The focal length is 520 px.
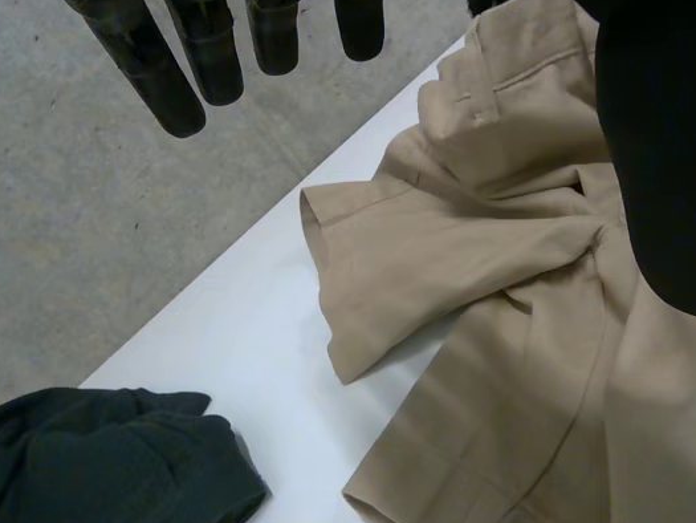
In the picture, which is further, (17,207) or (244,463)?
(17,207)

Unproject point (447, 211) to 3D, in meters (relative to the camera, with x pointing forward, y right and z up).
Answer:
(0.378, 0.073, 0.036)

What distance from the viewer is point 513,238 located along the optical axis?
28.5 cm

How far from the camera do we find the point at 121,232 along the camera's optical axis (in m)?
0.661

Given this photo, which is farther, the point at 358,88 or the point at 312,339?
the point at 358,88

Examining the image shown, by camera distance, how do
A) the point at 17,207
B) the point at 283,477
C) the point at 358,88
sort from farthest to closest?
the point at 358,88, the point at 17,207, the point at 283,477

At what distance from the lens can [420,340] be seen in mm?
315

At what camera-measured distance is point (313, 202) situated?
49.0 centimetres

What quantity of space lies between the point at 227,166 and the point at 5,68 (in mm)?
255

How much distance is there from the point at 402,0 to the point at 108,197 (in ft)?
1.573

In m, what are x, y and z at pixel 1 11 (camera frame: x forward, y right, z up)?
(0.564, -0.365, 0.265)

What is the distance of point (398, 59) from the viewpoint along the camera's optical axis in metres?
0.752

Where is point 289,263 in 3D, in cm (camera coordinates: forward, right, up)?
(53.6, -5.9, -0.2)

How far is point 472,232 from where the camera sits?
32.2cm

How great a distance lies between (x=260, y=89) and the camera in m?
0.687

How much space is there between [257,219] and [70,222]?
22.6 centimetres

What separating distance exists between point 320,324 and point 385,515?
0.202 metres

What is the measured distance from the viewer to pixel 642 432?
16.2 cm

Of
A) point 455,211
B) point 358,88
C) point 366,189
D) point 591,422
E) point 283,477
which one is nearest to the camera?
point 591,422

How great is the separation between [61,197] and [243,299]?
0.268 metres

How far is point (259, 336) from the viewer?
461 mm

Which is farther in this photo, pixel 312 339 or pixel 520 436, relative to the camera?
pixel 312 339

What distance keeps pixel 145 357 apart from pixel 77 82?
1.059 ft
